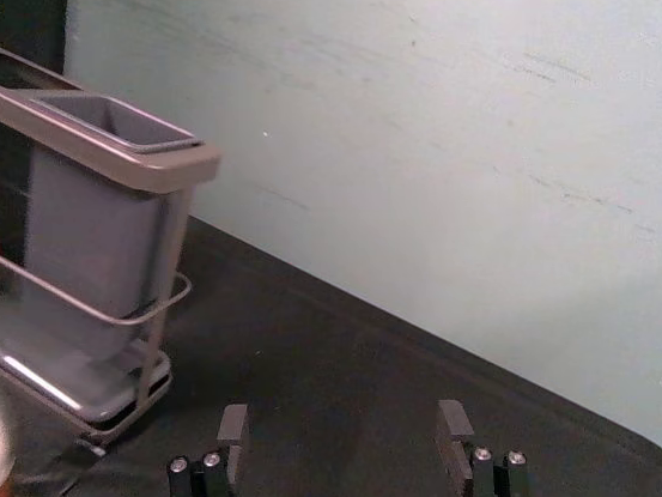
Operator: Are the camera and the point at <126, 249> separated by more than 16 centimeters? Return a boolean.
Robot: true
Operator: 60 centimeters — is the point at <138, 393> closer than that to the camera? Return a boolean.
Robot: true
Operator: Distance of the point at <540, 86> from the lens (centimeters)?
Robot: around 65.5 centimeters
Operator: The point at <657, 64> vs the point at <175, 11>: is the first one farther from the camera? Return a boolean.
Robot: false
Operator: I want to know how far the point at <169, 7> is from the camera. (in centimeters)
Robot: around 78.0 centimeters
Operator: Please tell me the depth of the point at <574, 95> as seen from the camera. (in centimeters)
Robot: around 64.6 centimeters
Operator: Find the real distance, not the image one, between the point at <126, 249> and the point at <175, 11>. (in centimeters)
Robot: around 71.1 centimeters
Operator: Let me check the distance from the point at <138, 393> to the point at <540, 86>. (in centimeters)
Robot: around 63.5 centimeters
